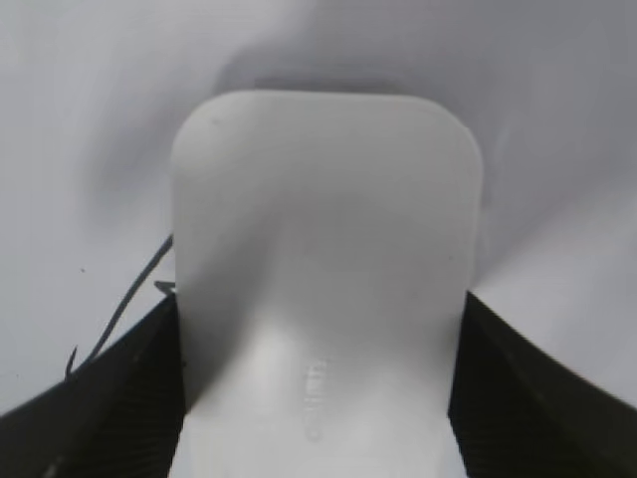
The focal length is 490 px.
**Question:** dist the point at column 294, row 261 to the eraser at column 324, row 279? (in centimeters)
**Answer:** 0.7 cm

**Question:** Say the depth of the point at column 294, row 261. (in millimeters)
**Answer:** 97 mm

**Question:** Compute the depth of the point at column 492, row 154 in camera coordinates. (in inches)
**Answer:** 5.0 in

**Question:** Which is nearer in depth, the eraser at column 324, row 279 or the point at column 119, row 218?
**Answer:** the eraser at column 324, row 279

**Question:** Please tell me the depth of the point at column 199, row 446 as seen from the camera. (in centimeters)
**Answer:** 11.1 cm

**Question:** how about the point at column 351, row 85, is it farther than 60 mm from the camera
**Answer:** yep

